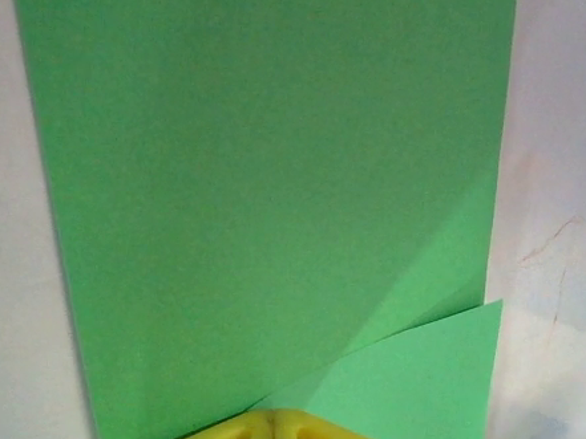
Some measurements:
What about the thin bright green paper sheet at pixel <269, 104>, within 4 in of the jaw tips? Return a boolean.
True
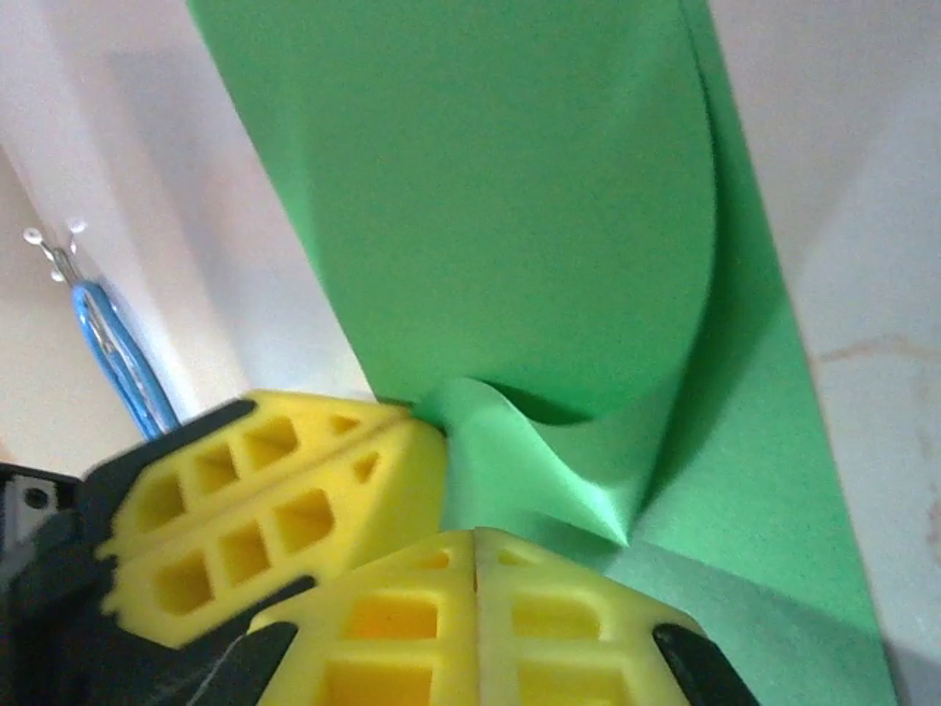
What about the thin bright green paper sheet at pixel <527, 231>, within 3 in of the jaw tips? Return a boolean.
True
